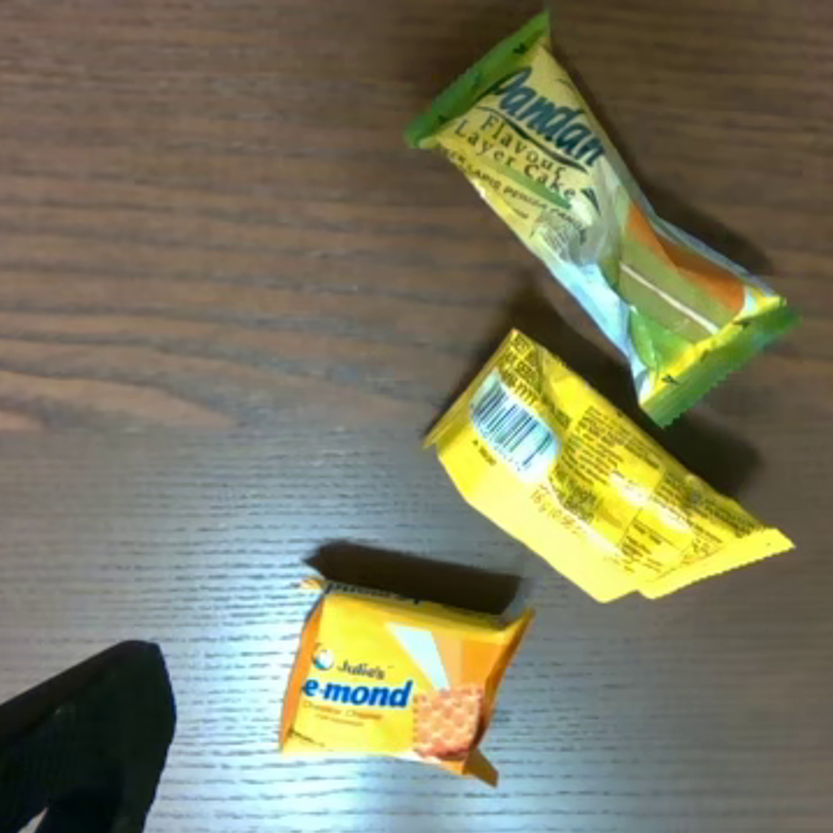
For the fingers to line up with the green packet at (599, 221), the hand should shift 2.6 cm to the right.
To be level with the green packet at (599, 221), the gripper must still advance 14.7 cm.
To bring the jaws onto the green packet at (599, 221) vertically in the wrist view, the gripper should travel 2.8 cm up.
